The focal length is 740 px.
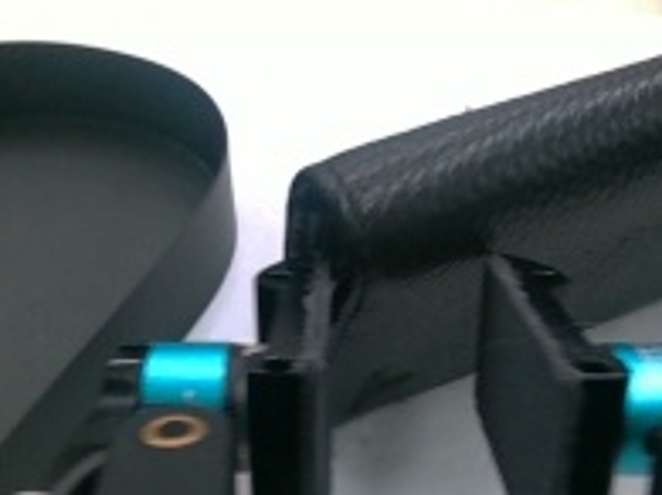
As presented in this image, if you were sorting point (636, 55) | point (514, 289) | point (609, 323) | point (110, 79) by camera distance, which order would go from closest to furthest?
point (514, 289) → point (609, 323) → point (110, 79) → point (636, 55)

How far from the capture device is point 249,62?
0.32 m

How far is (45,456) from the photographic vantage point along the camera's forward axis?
0.14 meters

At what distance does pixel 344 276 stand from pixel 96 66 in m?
0.19

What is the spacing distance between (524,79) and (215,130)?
0.475 ft

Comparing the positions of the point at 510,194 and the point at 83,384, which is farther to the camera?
the point at 83,384

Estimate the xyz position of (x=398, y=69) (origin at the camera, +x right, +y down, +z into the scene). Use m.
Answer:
(0.029, -0.075, 0.317)

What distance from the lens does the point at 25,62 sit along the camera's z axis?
0.26m

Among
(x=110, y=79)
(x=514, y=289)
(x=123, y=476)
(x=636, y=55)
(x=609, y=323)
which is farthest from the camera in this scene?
(x=636, y=55)

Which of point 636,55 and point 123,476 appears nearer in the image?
point 123,476

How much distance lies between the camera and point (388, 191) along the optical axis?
0.313ft

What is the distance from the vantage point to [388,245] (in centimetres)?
9.8

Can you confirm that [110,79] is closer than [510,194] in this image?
No

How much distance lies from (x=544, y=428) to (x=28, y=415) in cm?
9.7

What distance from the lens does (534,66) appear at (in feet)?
1.04

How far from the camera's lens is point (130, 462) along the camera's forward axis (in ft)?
0.21

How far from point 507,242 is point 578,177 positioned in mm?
14

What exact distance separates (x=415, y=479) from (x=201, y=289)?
76mm

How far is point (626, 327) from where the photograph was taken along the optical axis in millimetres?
196

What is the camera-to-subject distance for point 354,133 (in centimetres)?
27.6

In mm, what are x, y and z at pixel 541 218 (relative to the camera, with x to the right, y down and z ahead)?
(32, -4, 113)

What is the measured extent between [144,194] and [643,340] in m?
0.16

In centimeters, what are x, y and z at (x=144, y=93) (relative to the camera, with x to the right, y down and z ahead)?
(-6.3, -5.2, 25.6)
